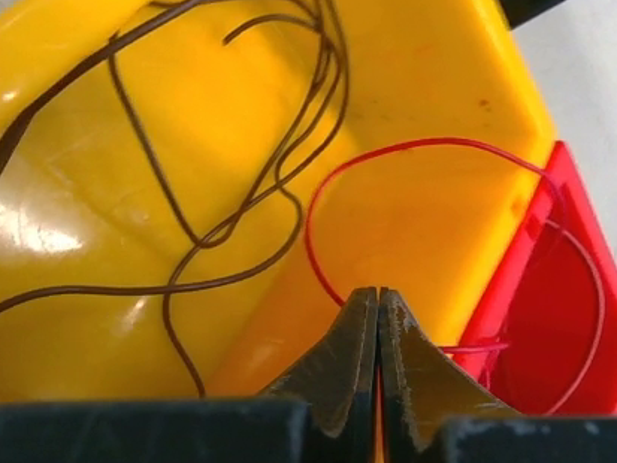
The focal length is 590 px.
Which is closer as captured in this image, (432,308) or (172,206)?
(432,308)

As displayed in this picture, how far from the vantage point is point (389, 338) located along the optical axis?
105mm

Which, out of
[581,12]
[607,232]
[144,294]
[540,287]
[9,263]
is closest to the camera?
[9,263]

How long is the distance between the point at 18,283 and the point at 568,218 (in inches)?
6.66

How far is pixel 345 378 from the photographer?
88 millimetres

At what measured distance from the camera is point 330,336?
0.108 meters

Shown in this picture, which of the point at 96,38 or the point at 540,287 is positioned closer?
the point at 96,38

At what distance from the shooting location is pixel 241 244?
196 mm

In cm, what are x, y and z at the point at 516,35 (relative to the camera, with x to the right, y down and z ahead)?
(11.1, -10.6, 30.4)

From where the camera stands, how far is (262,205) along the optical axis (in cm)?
20.0

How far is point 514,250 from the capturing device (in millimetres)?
167

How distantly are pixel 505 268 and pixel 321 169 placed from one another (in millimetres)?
80

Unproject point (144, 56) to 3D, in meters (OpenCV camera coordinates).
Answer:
(-0.046, -0.049, 0.171)

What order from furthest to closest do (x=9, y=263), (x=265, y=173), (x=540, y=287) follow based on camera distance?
1. (x=540, y=287)
2. (x=265, y=173)
3. (x=9, y=263)

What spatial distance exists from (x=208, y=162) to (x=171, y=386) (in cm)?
6.9

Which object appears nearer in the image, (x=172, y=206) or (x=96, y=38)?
(x=96, y=38)

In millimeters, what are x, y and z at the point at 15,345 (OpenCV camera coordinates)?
(-72, 28, 154)

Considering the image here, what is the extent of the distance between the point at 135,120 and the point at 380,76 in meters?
0.076

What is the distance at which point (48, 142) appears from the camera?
15.7 centimetres

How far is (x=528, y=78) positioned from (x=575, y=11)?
0.747 feet

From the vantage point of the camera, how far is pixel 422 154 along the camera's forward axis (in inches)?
8.01

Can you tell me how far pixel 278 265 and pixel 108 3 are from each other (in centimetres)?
12.5

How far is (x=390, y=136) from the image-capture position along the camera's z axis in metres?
0.211
